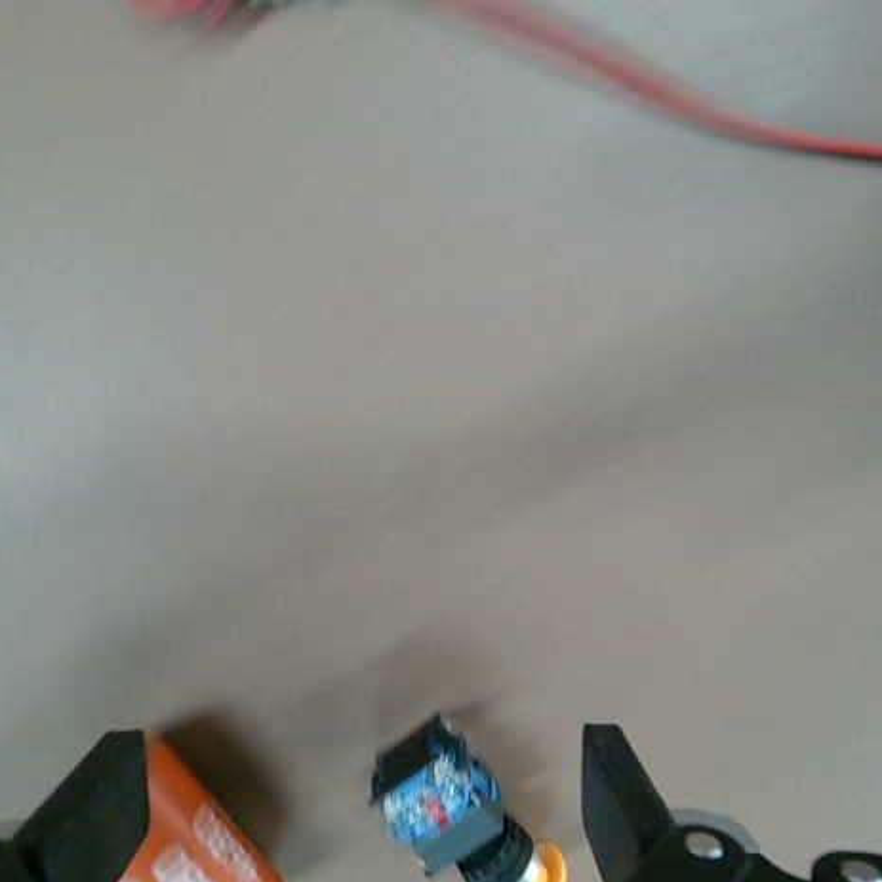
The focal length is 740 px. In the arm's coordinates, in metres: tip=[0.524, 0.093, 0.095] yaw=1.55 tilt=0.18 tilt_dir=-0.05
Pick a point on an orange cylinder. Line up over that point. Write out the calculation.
Orange cylinder: at (195, 865)
Going straight down, the gripper lands at: (387, 560)
Offset right in the picture ~ -0.070 m
Offset up in the picture ~ -0.098 m
Picture right, in the arm's axes = (cos(yaw), sin(yaw)) = (cos(1.55), sin(1.55)) = (0.021, 1.000)
Picture up, in the arm's axes = (-sin(yaw), cos(yaw)) = (-1.000, 0.021)
Move = offset right * picture right + offset up * picture up = -0.070 * (0.021, 1.000) + (-0.098) * (-1.000, 0.021) = (0.097, -0.072) m
Target = tip + move = (0.524, 0.093) + (0.097, -0.072) = (0.621, 0.021) m
Distance to move = sqrt(0.097**2 + (-0.072)**2) = 0.121 m
Lined up to begin with (within 0.02 m)? 0.121 >= 0.02, so no
